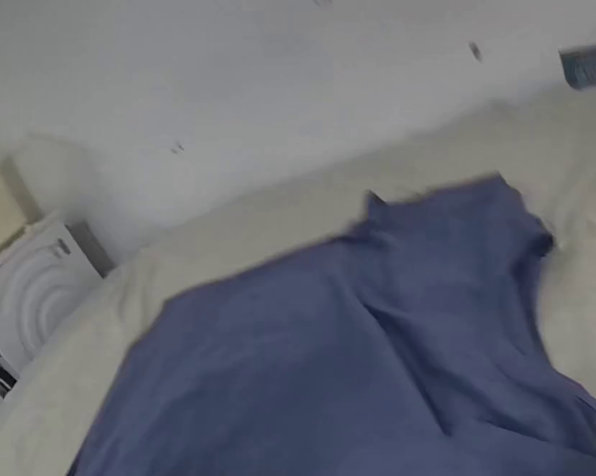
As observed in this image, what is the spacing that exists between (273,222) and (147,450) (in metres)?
0.541

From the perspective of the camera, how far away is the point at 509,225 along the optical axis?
368mm

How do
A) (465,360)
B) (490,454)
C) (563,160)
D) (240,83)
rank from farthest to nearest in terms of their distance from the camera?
(240,83) > (563,160) > (465,360) > (490,454)

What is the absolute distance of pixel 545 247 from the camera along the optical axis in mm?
319

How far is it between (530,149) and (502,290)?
1.264ft

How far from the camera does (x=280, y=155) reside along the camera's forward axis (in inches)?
51.35

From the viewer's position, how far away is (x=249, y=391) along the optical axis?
15.61 inches

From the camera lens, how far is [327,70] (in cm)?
113.8

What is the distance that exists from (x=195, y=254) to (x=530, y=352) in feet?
2.718

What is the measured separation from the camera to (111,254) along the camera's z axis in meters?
1.777

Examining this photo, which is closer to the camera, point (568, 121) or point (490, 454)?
point (490, 454)

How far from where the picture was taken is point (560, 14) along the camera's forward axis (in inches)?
33.25

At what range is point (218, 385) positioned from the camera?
1.419 feet

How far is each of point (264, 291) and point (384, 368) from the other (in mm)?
287

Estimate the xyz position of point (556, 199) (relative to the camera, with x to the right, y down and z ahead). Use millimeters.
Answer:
(289, -57, 405)

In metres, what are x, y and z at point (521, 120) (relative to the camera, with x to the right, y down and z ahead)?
(0.440, -0.267, 0.751)

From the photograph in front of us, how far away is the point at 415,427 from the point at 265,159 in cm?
115.7

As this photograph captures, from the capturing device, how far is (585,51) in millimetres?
856

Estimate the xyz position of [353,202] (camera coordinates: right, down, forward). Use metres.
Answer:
(0.095, -0.063, 0.723)

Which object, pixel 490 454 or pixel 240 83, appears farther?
pixel 240 83

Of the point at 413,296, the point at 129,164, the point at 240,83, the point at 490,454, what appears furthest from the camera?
the point at 129,164

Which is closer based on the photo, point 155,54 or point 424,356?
point 424,356

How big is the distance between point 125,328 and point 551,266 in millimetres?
751
